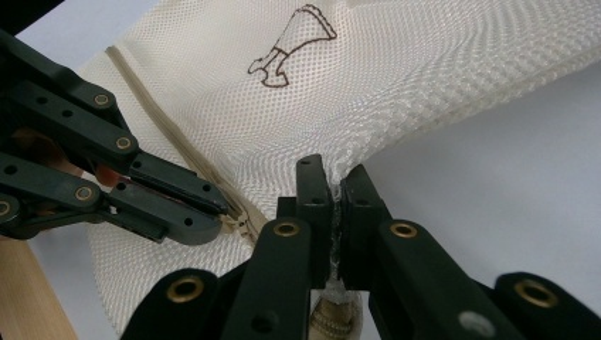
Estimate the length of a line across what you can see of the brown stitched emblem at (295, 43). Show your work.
Physical size ≈ 6.2 cm
Opposite edges: (265, 74), (323, 17)
Size in the image = √((323 − 265)² + (74 − 17)²) = 81 px
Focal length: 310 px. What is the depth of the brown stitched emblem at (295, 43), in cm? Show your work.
Distance = focal length × physical size ÷ size in the image = 310 × 6.2 ÷ 81 = 23.7 cm
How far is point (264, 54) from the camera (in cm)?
25.1
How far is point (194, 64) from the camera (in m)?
0.28
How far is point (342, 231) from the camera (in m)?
0.09
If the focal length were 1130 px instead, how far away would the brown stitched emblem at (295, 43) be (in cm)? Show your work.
Distance = focal length × physical size ÷ size in the image = 1130 × 6.2 ÷ 81 = 86.5 cm
